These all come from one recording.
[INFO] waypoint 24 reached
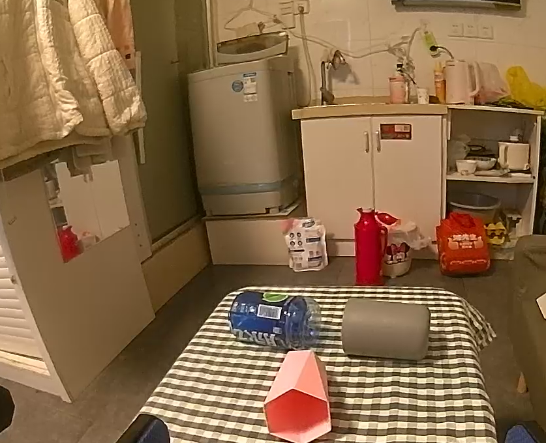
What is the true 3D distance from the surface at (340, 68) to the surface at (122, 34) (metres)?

roughly 1.30 m

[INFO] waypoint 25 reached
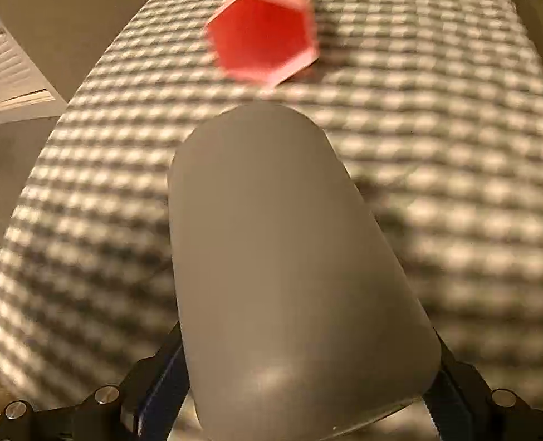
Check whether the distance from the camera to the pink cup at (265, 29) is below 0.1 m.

no

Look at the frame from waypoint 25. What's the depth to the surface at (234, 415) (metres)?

roughly 0.06 m

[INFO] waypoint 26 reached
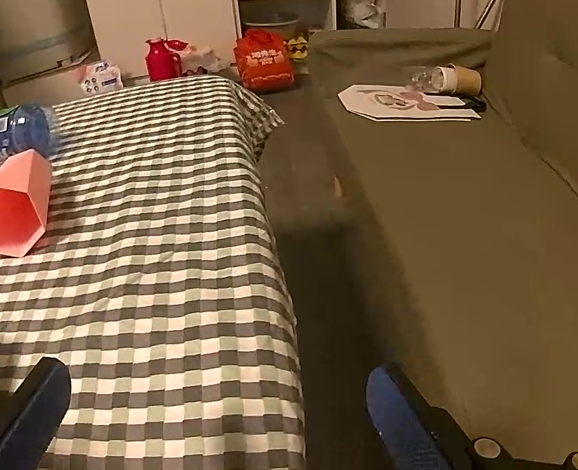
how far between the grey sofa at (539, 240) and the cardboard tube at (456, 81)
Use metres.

roughly 0.56 m

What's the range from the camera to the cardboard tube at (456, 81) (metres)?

roughly 0.94 m

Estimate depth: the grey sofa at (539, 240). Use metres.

roughly 0.57 m

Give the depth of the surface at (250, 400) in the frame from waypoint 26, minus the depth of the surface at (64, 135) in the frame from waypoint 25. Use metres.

-0.07 m

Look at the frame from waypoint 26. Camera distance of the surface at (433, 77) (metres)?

roughly 0.96 m

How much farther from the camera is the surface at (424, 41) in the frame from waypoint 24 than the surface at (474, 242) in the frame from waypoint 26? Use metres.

1.45 m

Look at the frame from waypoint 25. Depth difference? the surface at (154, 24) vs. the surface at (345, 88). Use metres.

roughly 0.10 m

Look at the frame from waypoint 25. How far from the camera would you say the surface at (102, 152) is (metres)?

roughly 0.23 m

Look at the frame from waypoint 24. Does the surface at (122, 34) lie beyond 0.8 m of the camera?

yes

